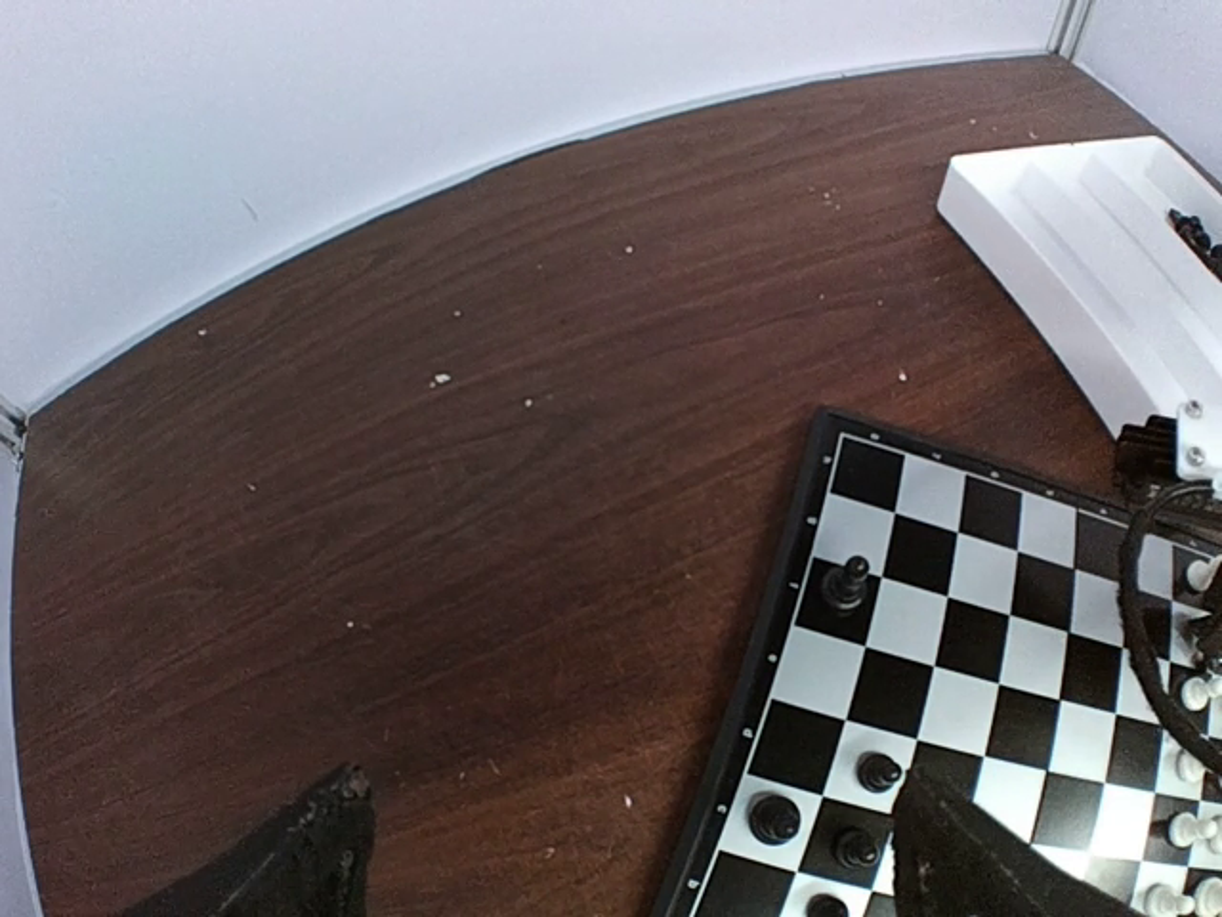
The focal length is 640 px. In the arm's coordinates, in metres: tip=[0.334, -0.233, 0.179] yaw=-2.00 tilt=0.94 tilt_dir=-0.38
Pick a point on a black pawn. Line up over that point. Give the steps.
Black pawn: pixel (774, 816)
Going straight down, the gripper lands at: (666, 810)
Offset right in the image ≈ 0.041 m
Offset up in the image ≈ -0.004 m
Image right, in the arm's axes = (cos(yaw), sin(yaw)) = (cos(-2.00), sin(-2.00)) = (-0.416, -0.909)
Image up, in the arm's axes = (-sin(yaw), cos(yaw)) = (0.909, -0.416)
Move = offset right × image right + offset up × image up = 0.041 × (-0.416, -0.909) + (-0.004) × (0.909, -0.416) = (-0.021, -0.036) m
Target = tip + move = (0.334, -0.233) + (-0.021, -0.036) = (0.313, -0.269) m
Distance to move = √((-0.021)² + (-0.036)²) = 0.042 m
Lined up before the move (within 0.02 m)? 0.042 ≥ 0.02, so no
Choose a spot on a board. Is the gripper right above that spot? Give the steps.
Board: pixel (978, 667)
Going straight down, the gripper lands at: (666, 810)
Offset right in the image ≈ 0.134 m
Offset up in the image ≈ 0.047 m
Image right, in the arm's axes = (cos(yaw), sin(yaw)) = (cos(-2.00), sin(-2.00)) = (-0.416, -0.909)
Image up, in the arm's axes = (-sin(yaw), cos(yaw)) = (0.909, -0.416)
Move = offset right × image right + offset up × image up = 0.134 × (-0.416, -0.909) + 0.047 × (0.909, -0.416) = (-0.013, -0.141) m
Target = tip + move = (0.334, -0.233) + (-0.013, -0.141) = (0.321, -0.374) m
Distance to move = √((-0.013)² + (-0.141)²) = 0.142 m
Lined up (within 0.02 m)? 0.142 ≥ 0.02, so no
